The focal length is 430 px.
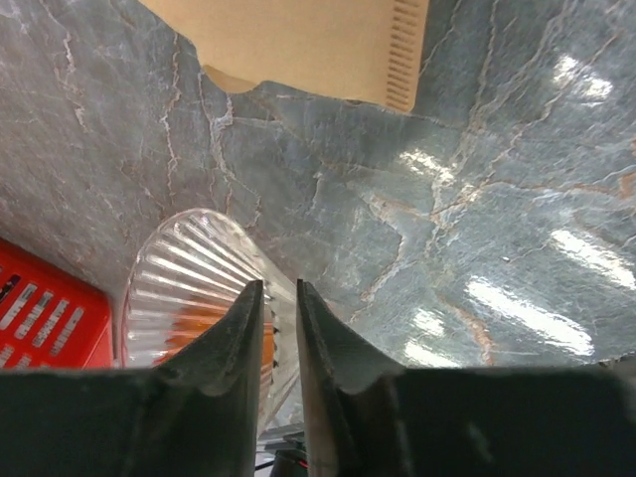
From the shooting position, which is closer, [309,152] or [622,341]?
[309,152]

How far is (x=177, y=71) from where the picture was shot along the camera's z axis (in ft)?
0.42

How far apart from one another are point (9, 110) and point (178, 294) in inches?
4.93

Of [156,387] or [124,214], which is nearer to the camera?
[156,387]

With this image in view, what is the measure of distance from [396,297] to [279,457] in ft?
1.88

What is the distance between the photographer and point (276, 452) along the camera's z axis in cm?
67.5

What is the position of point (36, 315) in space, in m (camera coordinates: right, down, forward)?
(-0.221, 0.061, 0.318)

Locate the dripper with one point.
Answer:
(194, 288)

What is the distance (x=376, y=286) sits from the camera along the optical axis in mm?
189

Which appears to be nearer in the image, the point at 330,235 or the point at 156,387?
the point at 156,387

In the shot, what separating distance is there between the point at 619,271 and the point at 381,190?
0.07m

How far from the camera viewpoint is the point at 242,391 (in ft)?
0.24

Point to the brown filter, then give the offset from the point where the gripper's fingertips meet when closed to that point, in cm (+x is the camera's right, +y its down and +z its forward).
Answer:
(313, 45), offset (1.2, -6.3, -4.9)

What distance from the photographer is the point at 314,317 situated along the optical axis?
4.19 inches

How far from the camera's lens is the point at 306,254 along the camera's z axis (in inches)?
7.39

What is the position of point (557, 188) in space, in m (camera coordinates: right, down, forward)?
(0.063, -0.013, 0.117)

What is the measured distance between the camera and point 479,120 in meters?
0.11

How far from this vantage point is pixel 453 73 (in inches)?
3.96

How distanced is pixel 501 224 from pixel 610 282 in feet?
0.13
